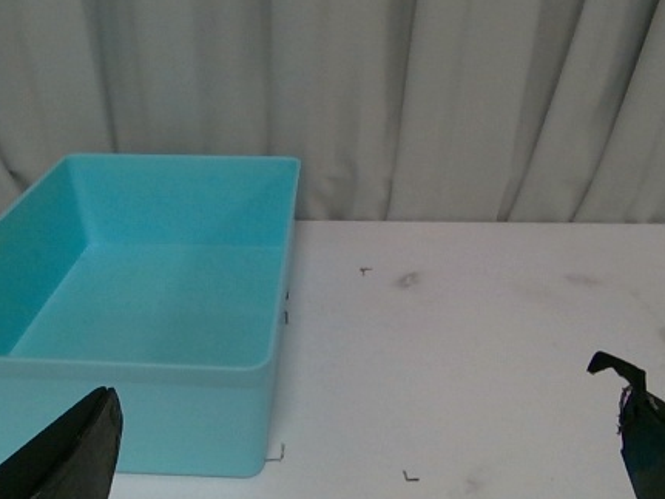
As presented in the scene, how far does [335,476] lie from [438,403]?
0.105m

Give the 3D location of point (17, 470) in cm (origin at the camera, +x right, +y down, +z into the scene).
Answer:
(-4.0, 2.8, 7.5)

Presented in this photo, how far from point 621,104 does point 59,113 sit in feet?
1.858

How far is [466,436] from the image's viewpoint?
43.7cm

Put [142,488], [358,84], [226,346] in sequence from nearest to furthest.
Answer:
[142,488]
[226,346]
[358,84]

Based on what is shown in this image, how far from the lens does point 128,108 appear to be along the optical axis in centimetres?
61.3

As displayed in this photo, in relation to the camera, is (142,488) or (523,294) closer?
(142,488)

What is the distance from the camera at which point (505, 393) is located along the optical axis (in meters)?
0.477

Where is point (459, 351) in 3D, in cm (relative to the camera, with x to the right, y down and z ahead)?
(10.5, 8.5, 52.0)

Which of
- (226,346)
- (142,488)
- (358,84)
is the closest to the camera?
(142,488)

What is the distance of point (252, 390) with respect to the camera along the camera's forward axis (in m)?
0.345

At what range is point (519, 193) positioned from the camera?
679 millimetres

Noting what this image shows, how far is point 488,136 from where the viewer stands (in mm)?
637

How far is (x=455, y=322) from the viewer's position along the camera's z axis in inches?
21.97

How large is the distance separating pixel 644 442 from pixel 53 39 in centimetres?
60.6

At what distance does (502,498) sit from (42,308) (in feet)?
1.356

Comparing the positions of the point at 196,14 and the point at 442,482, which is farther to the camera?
the point at 196,14

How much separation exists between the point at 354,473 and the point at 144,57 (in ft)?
1.398

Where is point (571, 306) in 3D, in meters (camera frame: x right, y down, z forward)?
(0.227, 0.054, 0.594)

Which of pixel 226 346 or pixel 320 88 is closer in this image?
pixel 226 346

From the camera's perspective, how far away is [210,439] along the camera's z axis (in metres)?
0.370

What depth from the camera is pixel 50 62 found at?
1.889 ft

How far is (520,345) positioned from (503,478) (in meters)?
0.151
